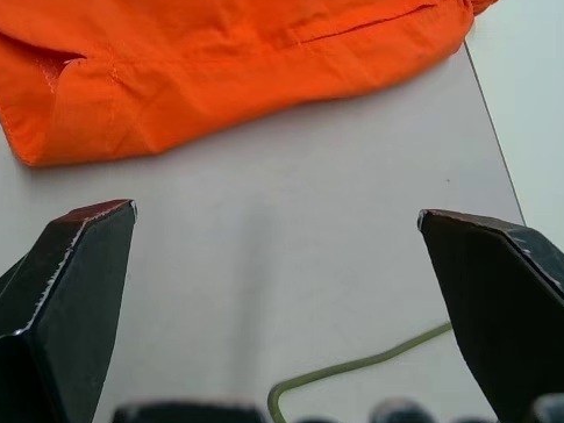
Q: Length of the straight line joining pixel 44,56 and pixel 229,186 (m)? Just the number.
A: 0.092
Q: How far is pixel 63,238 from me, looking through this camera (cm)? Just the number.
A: 6.9
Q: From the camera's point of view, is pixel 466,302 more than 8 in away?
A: No
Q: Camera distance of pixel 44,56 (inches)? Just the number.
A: 6.2
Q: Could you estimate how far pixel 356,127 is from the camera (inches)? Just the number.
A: 10.7
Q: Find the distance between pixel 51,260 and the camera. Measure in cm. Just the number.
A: 6.4
